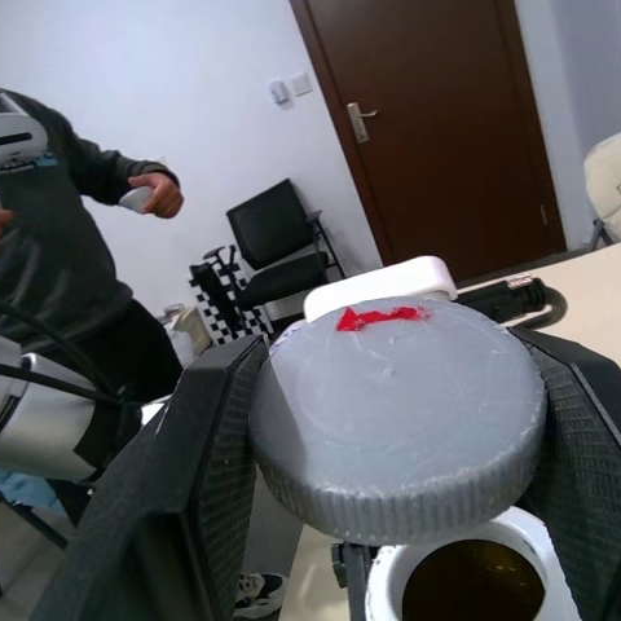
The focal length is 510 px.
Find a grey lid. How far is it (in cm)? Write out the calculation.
Location: (396, 430)
Edges: (251, 421), (544, 421)
Size in pixels = 544 - 251 = 293 px
True size ≈ 4.4 cm
Depth = focal length × true size / size in pixels = 510 × 4.4 / 293 = 7.7 cm
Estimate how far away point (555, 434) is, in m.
0.077
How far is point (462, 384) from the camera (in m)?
0.079
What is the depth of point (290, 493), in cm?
7.3
